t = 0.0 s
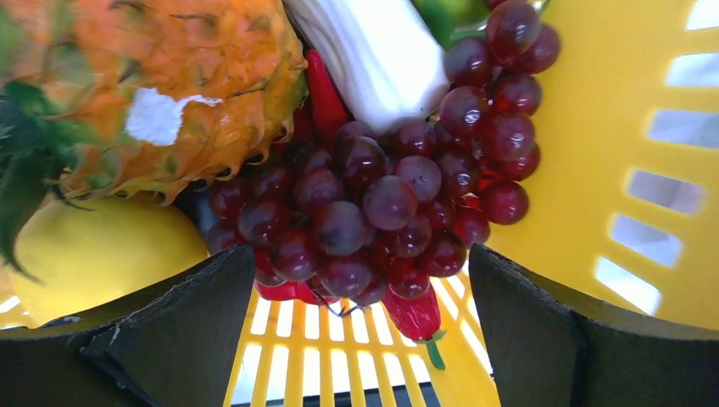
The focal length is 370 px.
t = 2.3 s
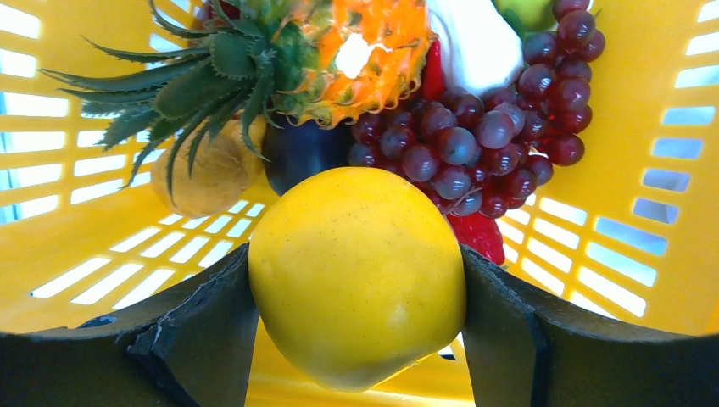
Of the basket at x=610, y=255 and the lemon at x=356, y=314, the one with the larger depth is the basket.
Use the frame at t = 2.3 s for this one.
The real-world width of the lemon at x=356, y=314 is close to 7cm.
